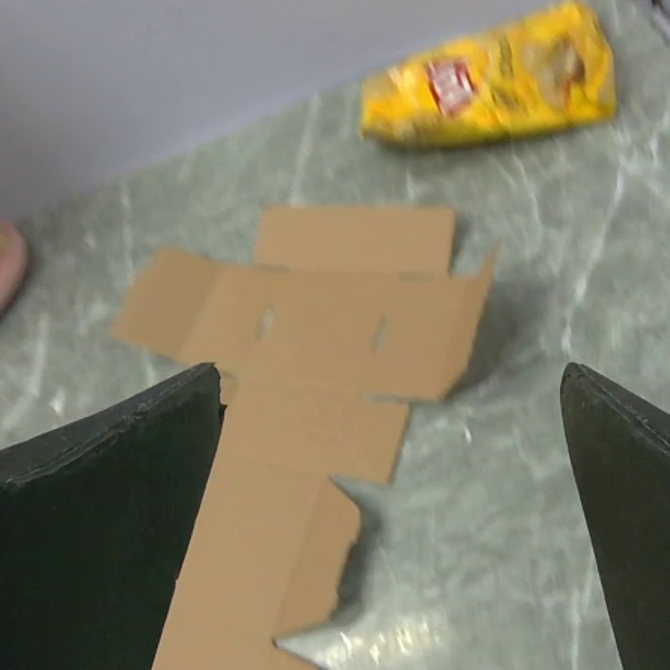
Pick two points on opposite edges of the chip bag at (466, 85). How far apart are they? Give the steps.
Physical span ≈ 22.2 cm
Endpoints: (361, 109), (611, 54)
Apparent span = √((611 − 361)² + (109 − 54)²) = 256 px
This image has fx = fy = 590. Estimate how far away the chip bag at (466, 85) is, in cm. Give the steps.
Depth = focal length × physical span ÷ apparent span = 590 × 22.2 ÷ 256 = 51.2 cm
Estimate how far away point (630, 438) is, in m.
0.10
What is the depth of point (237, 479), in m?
0.41
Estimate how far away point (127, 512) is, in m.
0.10
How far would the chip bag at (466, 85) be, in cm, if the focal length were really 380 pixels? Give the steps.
Depth = focal length × physical span ÷ apparent span = 380 × 22.2 ÷ 256 = 33.0 cm
